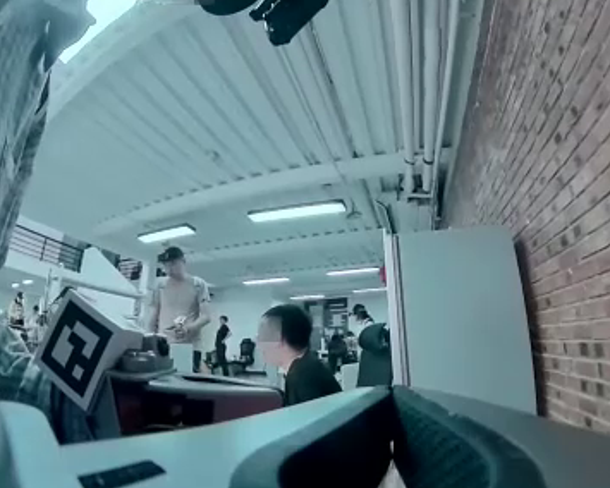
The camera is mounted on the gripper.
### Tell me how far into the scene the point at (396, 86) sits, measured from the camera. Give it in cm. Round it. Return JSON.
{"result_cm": 178}

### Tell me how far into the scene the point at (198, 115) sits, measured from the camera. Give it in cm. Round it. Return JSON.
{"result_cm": 227}

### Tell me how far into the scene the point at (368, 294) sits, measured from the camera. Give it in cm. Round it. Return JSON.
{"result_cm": 407}

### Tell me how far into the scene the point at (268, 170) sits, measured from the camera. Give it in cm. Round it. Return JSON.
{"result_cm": 301}

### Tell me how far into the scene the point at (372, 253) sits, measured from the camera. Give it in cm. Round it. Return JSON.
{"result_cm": 387}

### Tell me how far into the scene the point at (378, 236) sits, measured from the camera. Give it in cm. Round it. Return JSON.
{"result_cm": 366}

